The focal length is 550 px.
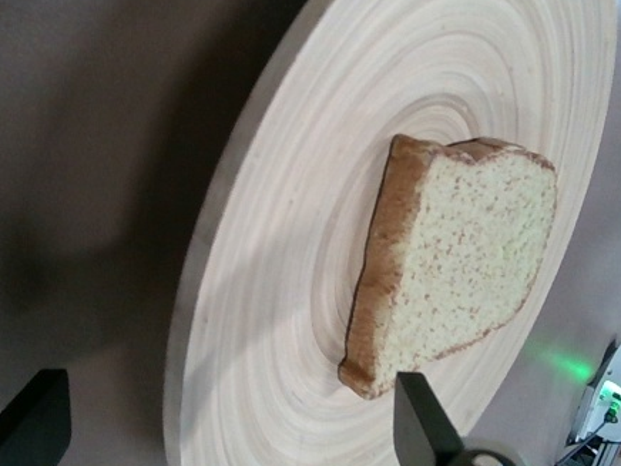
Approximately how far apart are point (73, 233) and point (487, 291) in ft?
0.731

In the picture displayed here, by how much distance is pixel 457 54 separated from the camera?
227 millimetres

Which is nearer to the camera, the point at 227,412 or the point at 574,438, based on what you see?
the point at 227,412

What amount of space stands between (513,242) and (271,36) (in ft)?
0.614

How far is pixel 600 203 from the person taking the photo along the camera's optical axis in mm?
617

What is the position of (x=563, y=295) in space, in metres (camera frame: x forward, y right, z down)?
(0.642, 0.280, 0.069)

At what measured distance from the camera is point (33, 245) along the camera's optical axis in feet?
0.452

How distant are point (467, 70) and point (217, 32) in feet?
0.416

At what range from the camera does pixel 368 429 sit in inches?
11.27

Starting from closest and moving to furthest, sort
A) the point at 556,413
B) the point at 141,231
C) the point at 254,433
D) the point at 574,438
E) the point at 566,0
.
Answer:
1. the point at 141,231
2. the point at 254,433
3. the point at 566,0
4. the point at 556,413
5. the point at 574,438

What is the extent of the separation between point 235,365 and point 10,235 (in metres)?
0.082

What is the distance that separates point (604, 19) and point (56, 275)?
28.7 centimetres

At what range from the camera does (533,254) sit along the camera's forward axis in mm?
322

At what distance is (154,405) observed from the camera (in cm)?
19.9

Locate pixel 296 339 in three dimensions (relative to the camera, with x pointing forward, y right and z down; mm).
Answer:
(221, -6, 42)

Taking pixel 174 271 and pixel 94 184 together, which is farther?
pixel 174 271

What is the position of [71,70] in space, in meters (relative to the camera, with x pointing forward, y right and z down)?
(0.128, -0.058, -0.040)

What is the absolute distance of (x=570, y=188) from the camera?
0.346m

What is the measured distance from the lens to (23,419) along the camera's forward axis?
0.122m

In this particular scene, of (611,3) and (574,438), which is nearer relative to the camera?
(611,3)

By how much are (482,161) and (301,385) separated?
0.413 feet

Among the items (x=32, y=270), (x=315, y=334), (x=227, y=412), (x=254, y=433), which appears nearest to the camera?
(x=32, y=270)

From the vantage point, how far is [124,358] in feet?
0.583
